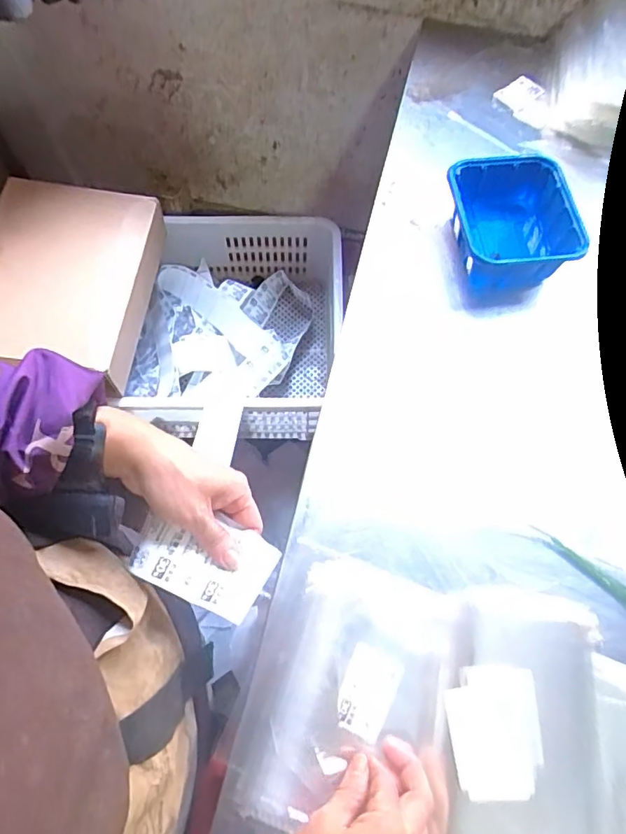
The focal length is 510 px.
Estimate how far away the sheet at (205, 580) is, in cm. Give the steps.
Endpoints: (143, 529), (263, 589)
Physical size ~ 10.1 cm
Size in the image = sqrt((263 - 143)**2 + (589 - 529)**2) = 134 px
Distance = focal length * physical size / size in the image = 510 * 10.1 / 134 = 38.4 cm
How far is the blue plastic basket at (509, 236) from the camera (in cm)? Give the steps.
Endpoints: (492, 156), (524, 292)
Physical size ~ 15.1 cm
Size in the image = sqrt((524 - 492)**2 + (292 - 156)**2) = 140 px
Distance = focal length * physical size / size in the image = 510 * 15.1 / 140 = 55.0 cm
